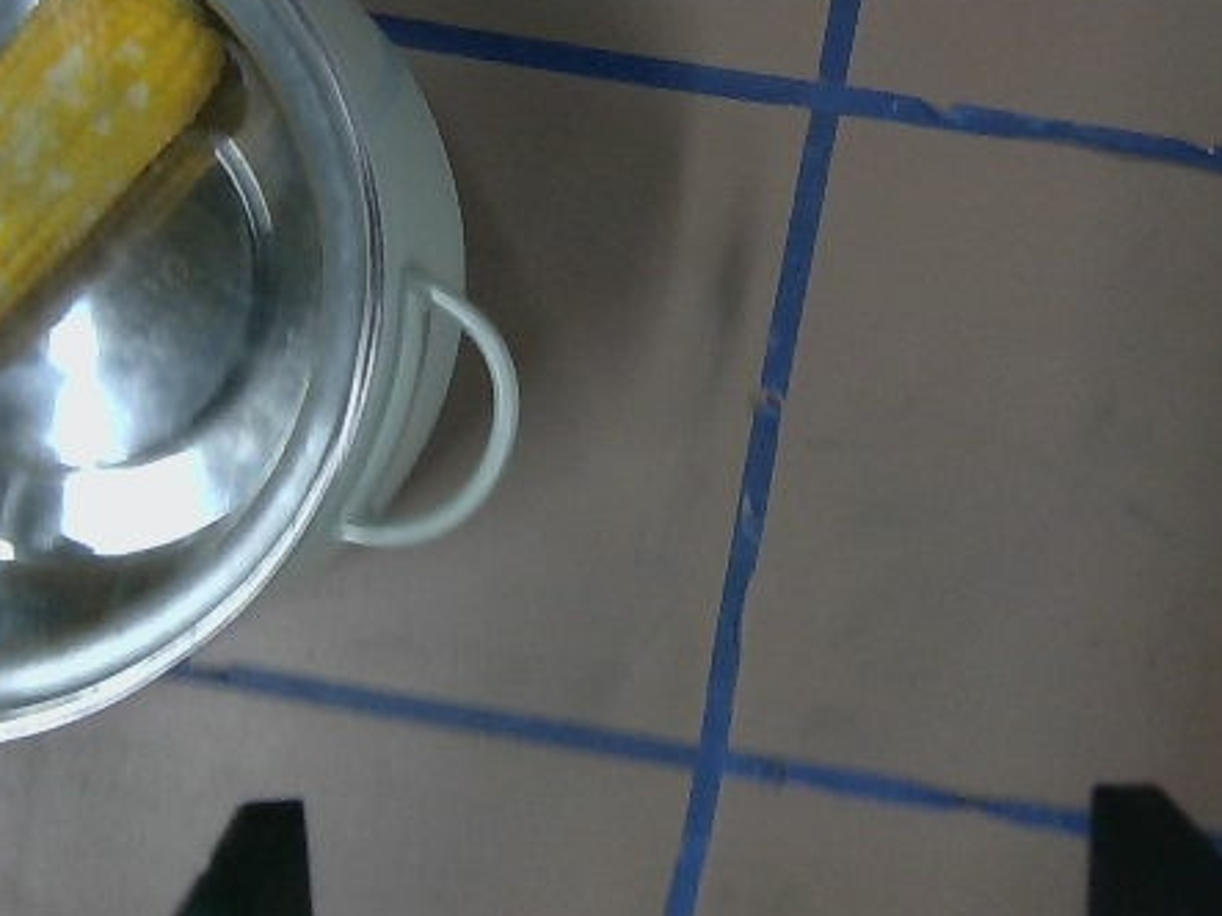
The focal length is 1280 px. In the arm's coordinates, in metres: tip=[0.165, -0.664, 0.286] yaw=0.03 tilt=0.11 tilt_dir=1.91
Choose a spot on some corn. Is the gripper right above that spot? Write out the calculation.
Corn: at (108, 67)
Spot straight below the gripper: (663, 517)
Gap right in the image ≈ -0.149 m
Gap up in the image ≈ 0.140 m
Image right, in the arm's axes = (cos(yaw), sin(yaw)) = (cos(0.03), sin(0.03)) = (1.000, 0.030)
Image up, in the arm's axes = (-sin(yaw), cos(yaw)) = (-0.030, 1.000)
Move = gap right * image right + gap up * image up = -0.149 * (1.000, 0.030) + 0.140 * (-0.030, 1.000) = (-0.153, 0.136) m
New position = tip + move = (0.165, -0.664) + (-0.153, 0.136) = (0.012, -0.528) m
Length of the move = sqrt((-0.153)^2 + 0.136^2) = 0.205 m
Lined up (within 0.02 m)? 0.205 >= 0.02, so no
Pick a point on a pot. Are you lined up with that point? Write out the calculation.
Pot: at (89, 315)
Spot straight below the gripper: (663, 517)
Gap right in the image ≈ -0.177 m
Gap up in the image ≈ 0.074 m
Image right, in the arm's axes = (cos(yaw), sin(yaw)) = (cos(0.03), sin(0.03)) = (1.000, 0.030)
Image up, in the arm's axes = (-sin(yaw), cos(yaw)) = (-0.030, 1.000)
Move = gap right * image right + gap up * image up = -0.177 * (1.000, 0.030) + 0.074 * (-0.030, 1.000) = (-0.179, 0.069) m
New position = tip + move = (0.165, -0.664) + (-0.179, 0.069) = (-0.014, -0.595) m
Length of the move = sqrt((-0.179)^2 + 0.069^2) = 0.192 m
Lined up (within 0.02 m)? 0.192 >= 0.02, so no
